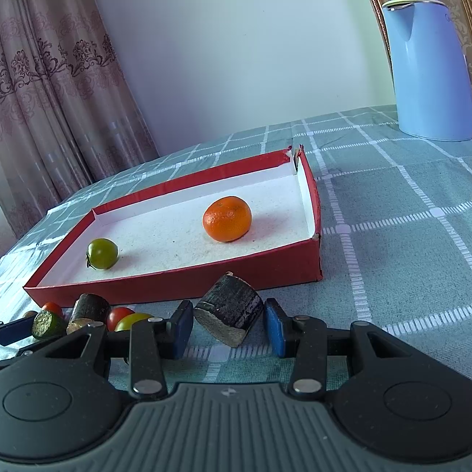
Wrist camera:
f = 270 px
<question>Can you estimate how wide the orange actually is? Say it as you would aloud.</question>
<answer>Four centimetres.</answer>
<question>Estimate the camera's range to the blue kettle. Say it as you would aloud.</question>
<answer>Twenty-seven centimetres.</answer>
